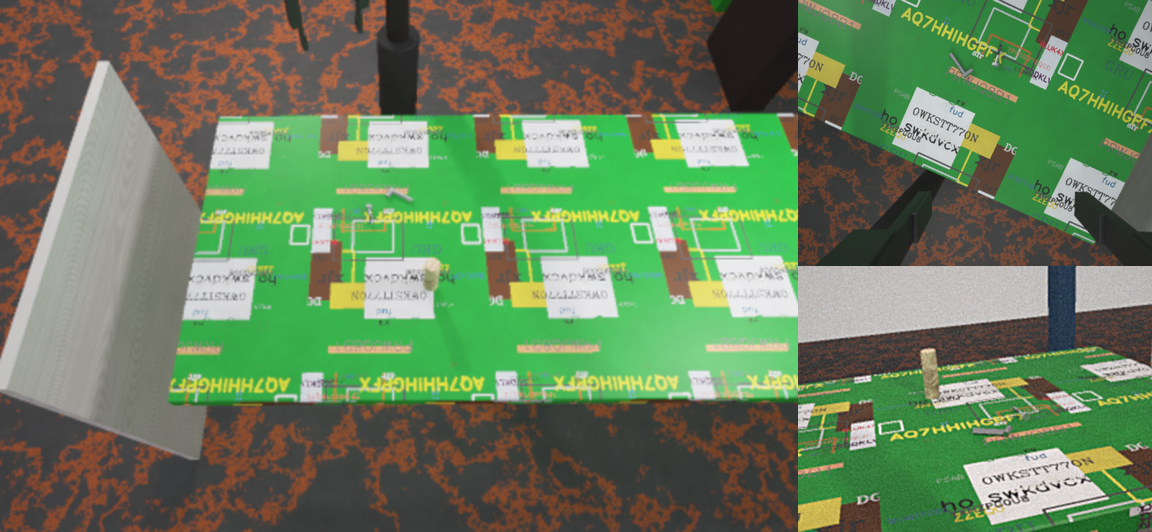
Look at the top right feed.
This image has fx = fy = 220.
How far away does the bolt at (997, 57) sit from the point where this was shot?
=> roughly 361 millimetres
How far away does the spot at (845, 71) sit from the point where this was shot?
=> roughly 378 millimetres
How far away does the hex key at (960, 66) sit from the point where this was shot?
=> roughly 365 millimetres
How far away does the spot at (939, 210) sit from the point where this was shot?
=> roughly 1056 millimetres
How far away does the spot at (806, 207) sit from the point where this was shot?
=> roughly 1072 millimetres
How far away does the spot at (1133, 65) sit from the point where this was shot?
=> roughly 364 millimetres
